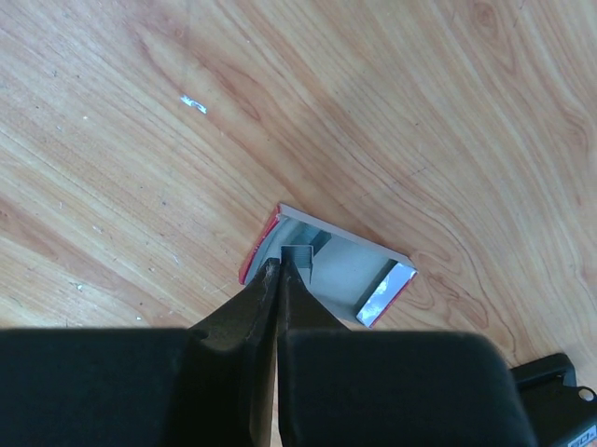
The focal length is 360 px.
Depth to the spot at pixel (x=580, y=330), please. Approximately 20.0 cm.
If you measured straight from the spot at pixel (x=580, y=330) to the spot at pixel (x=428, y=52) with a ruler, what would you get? Close to 18.2 cm.
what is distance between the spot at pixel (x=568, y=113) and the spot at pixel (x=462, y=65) It comes to 4.9 cm.
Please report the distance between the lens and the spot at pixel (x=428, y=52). Close to 12.1 cm.
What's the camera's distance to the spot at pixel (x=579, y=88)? Its depth is about 13.1 cm.
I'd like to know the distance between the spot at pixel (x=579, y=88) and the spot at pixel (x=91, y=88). It comes to 17.2 cm.
